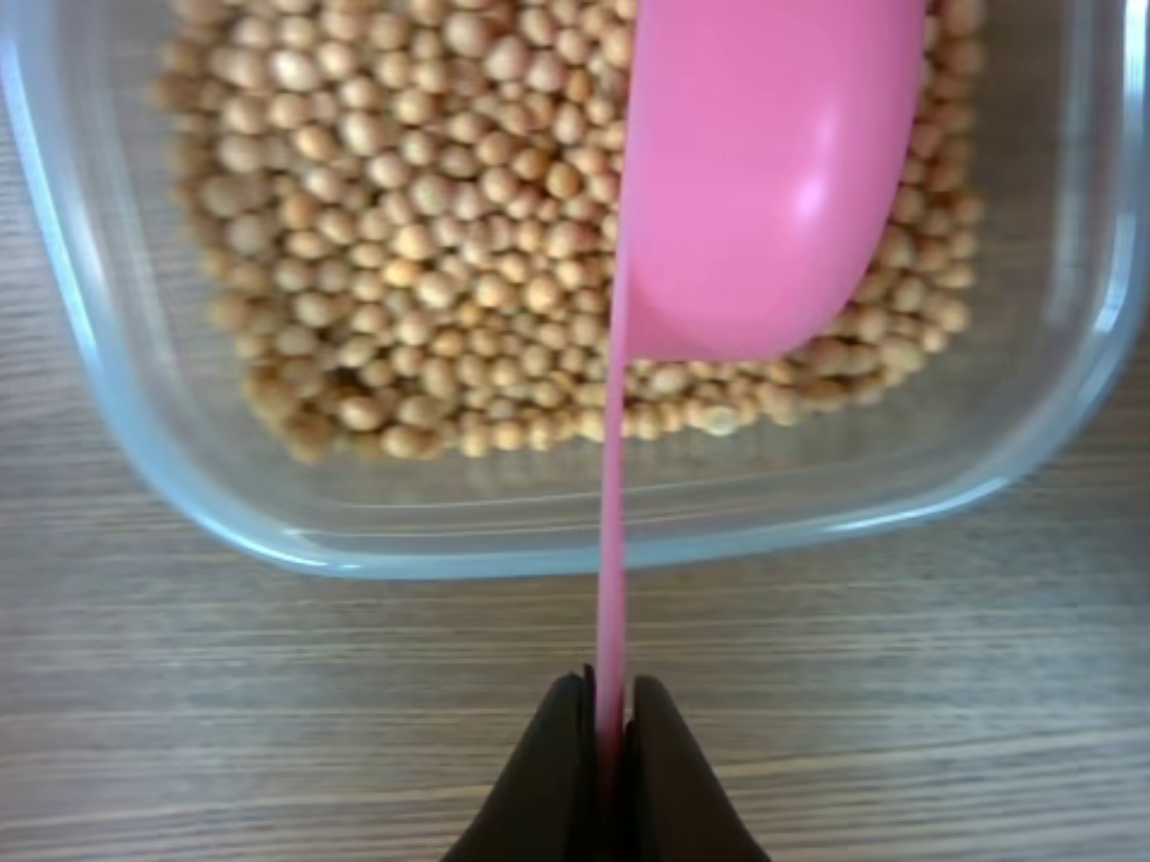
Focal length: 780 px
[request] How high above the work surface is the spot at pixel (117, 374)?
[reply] about 7.4 cm
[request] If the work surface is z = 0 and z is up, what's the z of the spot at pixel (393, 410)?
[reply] about 4.6 cm
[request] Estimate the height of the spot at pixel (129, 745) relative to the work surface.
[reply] about 0.0 cm
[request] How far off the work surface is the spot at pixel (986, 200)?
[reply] about 4.9 cm
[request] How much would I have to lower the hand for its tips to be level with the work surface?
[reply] about 10.7 cm
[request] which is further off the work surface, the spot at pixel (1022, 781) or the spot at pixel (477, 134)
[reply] the spot at pixel (477, 134)
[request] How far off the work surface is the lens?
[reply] about 18.8 cm
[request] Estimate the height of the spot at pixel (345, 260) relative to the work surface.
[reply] about 4.5 cm
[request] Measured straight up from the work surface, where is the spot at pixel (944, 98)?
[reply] about 4.7 cm
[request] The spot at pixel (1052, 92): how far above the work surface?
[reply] about 6.1 cm
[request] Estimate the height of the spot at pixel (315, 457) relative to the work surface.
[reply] about 5.8 cm
